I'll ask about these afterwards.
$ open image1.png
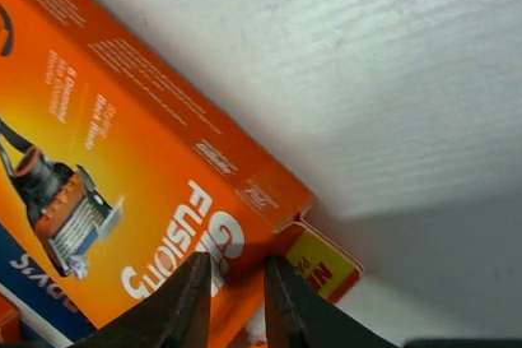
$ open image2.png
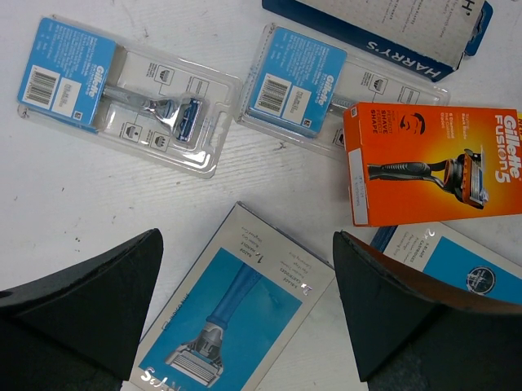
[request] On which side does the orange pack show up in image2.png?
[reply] right
